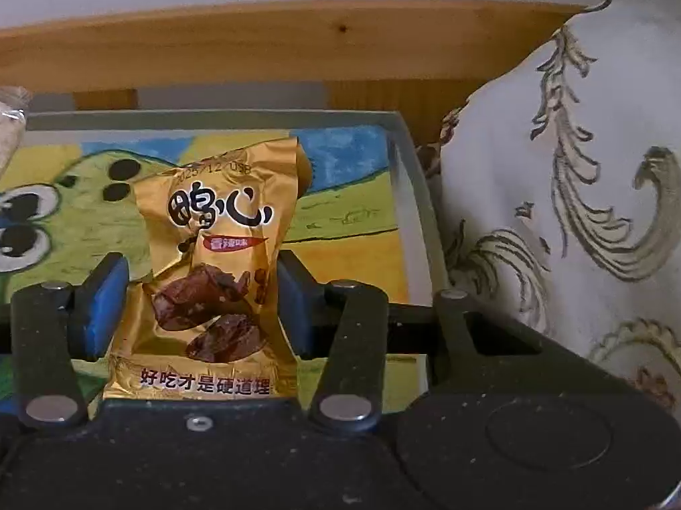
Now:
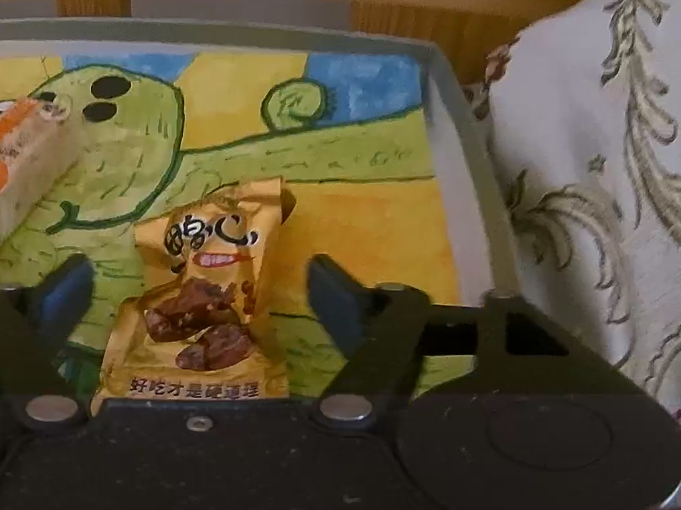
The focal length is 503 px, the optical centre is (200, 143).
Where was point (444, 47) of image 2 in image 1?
[407, 115]
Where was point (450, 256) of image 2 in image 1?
[406, 294]
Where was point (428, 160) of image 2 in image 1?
[393, 215]
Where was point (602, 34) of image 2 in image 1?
[534, 93]
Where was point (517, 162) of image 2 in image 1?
[459, 212]
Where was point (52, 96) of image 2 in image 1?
[75, 179]
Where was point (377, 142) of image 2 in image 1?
[349, 204]
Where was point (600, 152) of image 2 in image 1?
[528, 198]
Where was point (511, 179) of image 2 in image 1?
[455, 227]
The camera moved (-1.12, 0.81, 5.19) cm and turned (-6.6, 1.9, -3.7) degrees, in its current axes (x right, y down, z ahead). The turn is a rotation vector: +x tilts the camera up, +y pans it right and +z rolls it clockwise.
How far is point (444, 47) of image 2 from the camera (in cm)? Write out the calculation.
Same point in image 1: (407, 115)
Lens distortion: too large to triangulate
Depth by eye ≈ 27.3 cm
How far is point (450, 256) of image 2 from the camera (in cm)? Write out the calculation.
Same point in image 1: (406, 294)
Lens distortion: too large to triangulate
Depth by eye ≈ 17.5 cm
